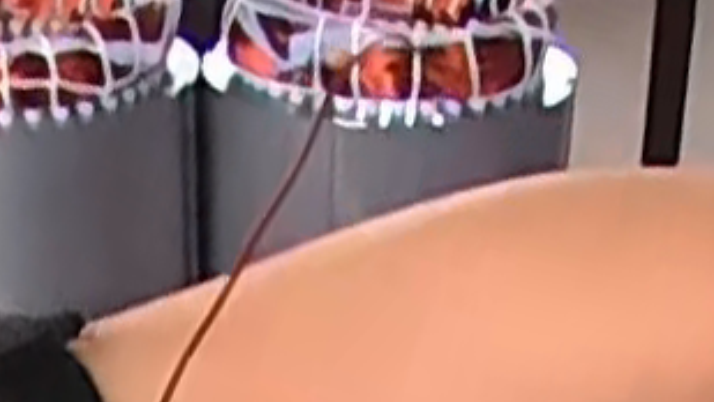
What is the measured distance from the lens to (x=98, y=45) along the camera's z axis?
0.607m

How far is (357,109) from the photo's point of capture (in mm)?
624

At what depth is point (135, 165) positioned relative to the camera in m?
0.629

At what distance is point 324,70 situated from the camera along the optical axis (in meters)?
0.618

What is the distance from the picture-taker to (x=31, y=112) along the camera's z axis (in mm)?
606

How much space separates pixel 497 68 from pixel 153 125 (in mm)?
135

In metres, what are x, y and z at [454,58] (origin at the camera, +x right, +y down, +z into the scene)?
(0.036, -0.053, 0.606)

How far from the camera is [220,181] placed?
66.6 centimetres

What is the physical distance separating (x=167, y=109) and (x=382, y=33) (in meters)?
0.098

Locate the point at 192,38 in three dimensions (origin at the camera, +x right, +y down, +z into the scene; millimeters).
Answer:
(-73, -73, 716)

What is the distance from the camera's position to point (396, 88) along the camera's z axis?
0.617 m

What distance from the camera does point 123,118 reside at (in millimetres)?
622

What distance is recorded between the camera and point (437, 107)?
643 millimetres

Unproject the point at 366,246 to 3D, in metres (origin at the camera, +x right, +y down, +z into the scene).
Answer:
(0.002, 0.008, 0.284)
